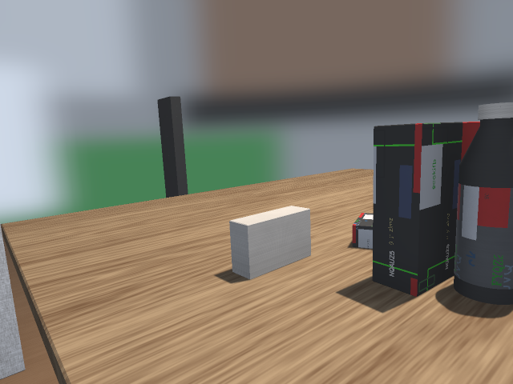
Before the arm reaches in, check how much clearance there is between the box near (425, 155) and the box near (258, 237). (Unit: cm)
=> 10.0
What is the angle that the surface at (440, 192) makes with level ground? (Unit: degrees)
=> 90
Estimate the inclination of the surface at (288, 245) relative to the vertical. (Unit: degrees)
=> 0
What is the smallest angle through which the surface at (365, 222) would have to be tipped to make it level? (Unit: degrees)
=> 2
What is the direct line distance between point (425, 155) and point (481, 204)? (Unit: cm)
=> 6.4
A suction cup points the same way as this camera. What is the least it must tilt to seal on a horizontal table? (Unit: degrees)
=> 81
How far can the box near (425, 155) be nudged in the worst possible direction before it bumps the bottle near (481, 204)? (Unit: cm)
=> 0.8
